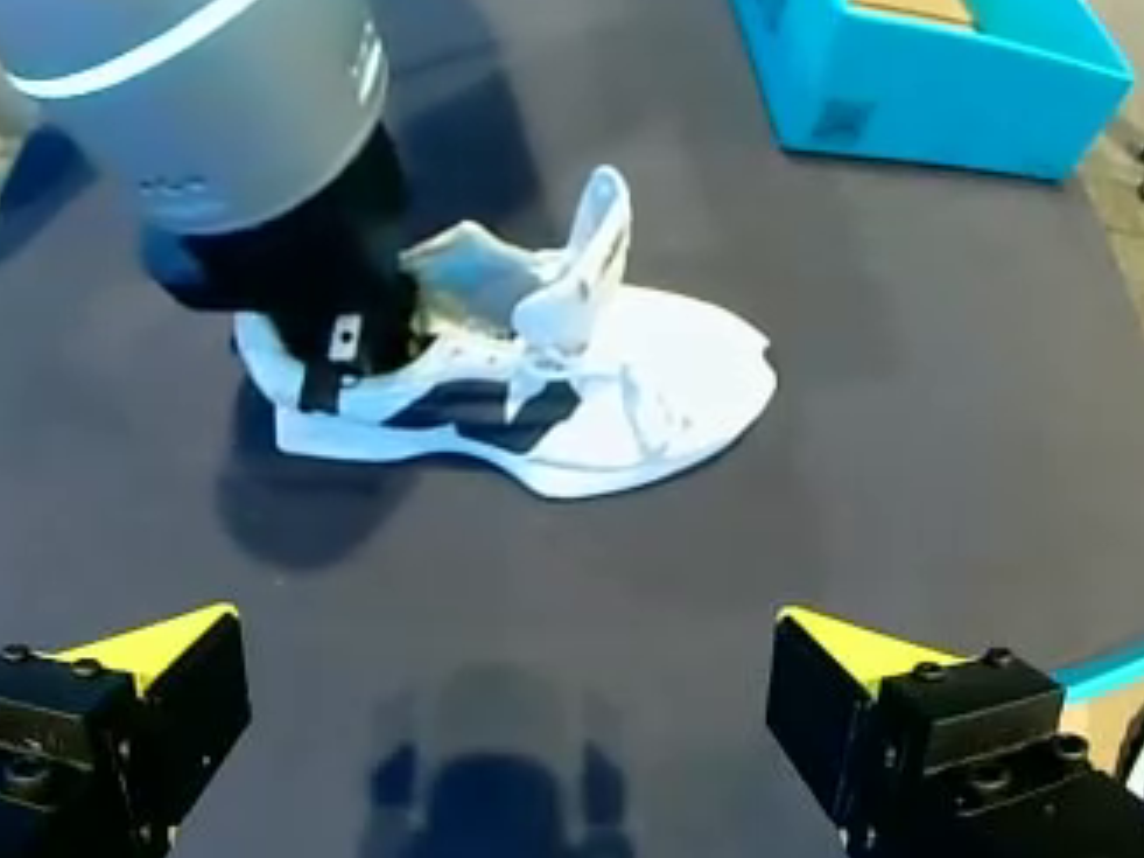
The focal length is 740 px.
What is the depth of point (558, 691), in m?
0.36
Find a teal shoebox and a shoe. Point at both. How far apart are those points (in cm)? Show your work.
Teal shoebox: pixel (1009, 96), depth ~ 44.7 cm
Shoe: pixel (582, 383), depth ~ 36.4 cm
Gap across the image ~ 40.6 cm
Depth gap = 44.7 - 36.4 = 8.3 cm
Total distance = sqrt(gap across the image**2 + depth gap**2) = sqrt(40.6**2 + 8.3**2) = 41.4 cm
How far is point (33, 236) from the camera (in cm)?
48.6
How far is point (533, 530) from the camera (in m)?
0.40
